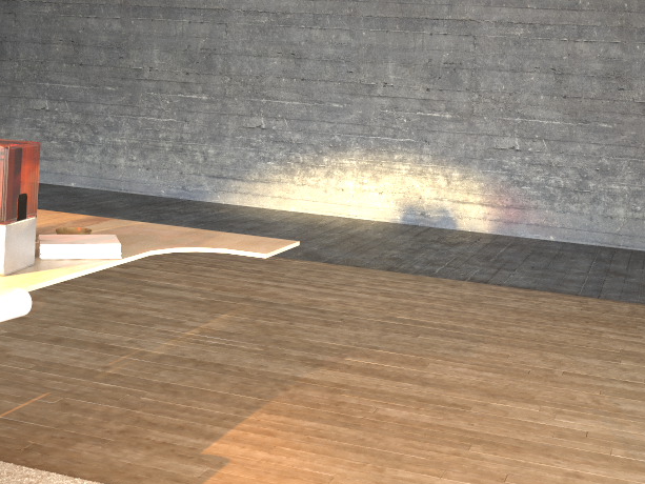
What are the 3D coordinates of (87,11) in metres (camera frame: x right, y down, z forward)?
(-2.93, -2.88, 11.52)

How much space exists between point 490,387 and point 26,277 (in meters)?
2.42

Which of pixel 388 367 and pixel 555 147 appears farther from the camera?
pixel 555 147

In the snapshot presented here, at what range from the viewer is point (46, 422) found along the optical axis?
13.3 ft

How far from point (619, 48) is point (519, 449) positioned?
21.2ft

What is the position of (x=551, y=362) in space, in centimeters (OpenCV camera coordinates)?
(128, 67, 524)

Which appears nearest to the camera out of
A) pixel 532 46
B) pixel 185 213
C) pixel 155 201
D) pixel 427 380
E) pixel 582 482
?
pixel 582 482

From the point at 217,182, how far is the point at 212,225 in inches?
67.0

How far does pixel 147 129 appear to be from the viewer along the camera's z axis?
37.6 feet

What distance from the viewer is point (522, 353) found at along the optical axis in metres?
5.39

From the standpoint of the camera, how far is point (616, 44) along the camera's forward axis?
9.34 metres

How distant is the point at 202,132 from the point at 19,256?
788cm

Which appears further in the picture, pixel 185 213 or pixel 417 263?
pixel 185 213

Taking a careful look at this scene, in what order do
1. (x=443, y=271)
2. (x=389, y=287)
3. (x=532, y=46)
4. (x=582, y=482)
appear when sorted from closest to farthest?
1. (x=582, y=482)
2. (x=389, y=287)
3. (x=443, y=271)
4. (x=532, y=46)

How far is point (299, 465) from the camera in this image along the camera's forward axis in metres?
3.74

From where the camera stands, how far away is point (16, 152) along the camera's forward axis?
3.99 metres

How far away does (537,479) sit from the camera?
3.71 metres

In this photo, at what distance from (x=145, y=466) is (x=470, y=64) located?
719cm

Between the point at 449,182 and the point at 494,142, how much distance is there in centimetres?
67

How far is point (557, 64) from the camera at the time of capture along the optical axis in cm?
959

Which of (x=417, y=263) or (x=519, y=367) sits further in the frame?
(x=417, y=263)

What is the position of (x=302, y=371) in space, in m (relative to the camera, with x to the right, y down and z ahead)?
(-0.10, 0.65, 4.87)

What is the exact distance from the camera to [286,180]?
35.7 ft
